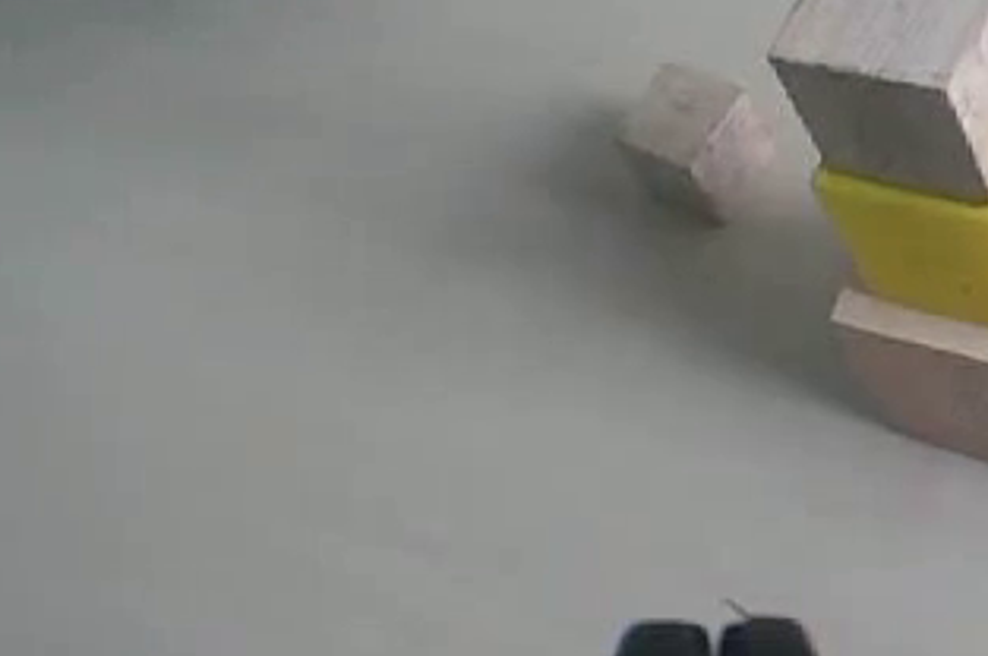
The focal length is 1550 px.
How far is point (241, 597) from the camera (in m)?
0.59
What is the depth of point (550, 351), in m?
0.60
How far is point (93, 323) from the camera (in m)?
0.70
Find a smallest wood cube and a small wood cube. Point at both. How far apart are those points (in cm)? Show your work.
Smallest wood cube: pixel (696, 143), depth ≈ 57.6 cm
Small wood cube: pixel (923, 52), depth ≈ 35.0 cm
Difference in the image plane ≈ 5.1 cm
Depth difference = 57.6 - 35.0 = 22.6 cm
Straight-line distance = √(difference in the image plane² + depth difference²) = √(5.1² + 22.6²) = 23.2 cm
